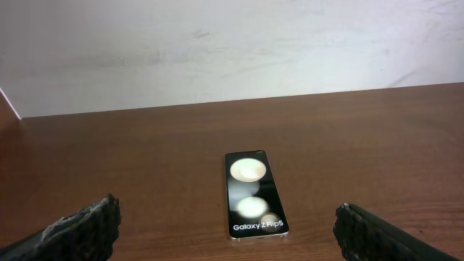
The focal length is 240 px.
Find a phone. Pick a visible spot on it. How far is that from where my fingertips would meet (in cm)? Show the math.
Where the fingertips would meet: pixel (229, 214), depth ≈ 9.5 cm
Phone: pixel (255, 209), depth ≈ 30.3 cm
Forward = object depth - fingertip depth = 30.3 - 9.5 = 20.8 cm
Right of the fingertips ≈ 3.1 cm
Down from the fingertips ≈ 6.8 cm
Straight-line distance = √(forward² + right² + down²) = √(20.8² + 3.1² + 6.8²) = 22.1 cm
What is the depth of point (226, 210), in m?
0.31
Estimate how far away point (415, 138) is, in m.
0.42
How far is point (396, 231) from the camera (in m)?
0.07
